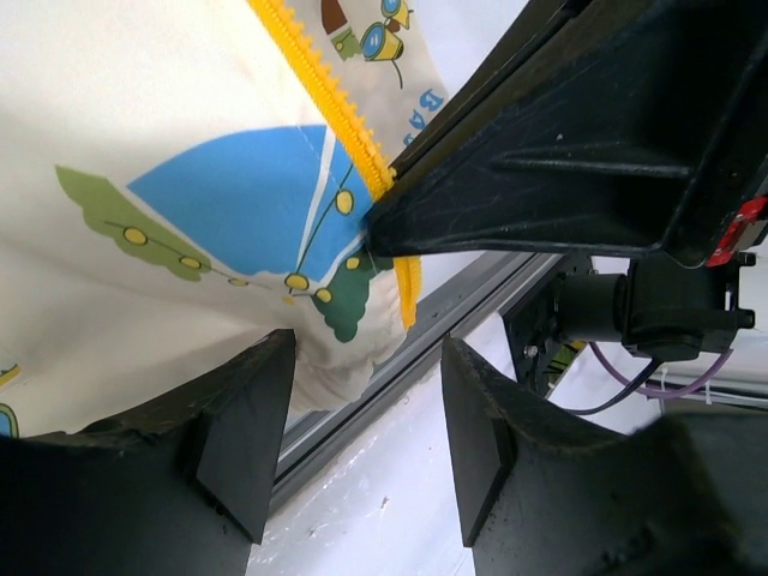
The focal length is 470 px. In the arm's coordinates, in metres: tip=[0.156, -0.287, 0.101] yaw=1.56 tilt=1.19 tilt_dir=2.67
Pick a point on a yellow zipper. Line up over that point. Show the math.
Yellow zipper: pixel (276, 17)
Going straight down, the gripper lands at: (364, 345)
Error right in the image ≈ -0.058 m
Error up in the image ≈ 0.065 m
Image right, in the arm's axes = (cos(yaw), sin(yaw)) = (cos(1.56), sin(1.56)) = (0.011, 1.000)
Image up, in the arm's axes = (-sin(yaw), cos(yaw)) = (-1.000, 0.011)
Move = error right × image right + error up × image up = -0.058 × (0.011, 1.000) + 0.065 × (-1.000, 0.011) = (-0.066, -0.057) m
New position = tip + move = (0.156, -0.287) + (-0.066, -0.057) = (0.090, -0.344) m
Length of the move = √((-0.066)² + (-0.057)²) = 0.087 m
Lined up to begin with (within 0.02 m)? 0.087 ≥ 0.02, so no
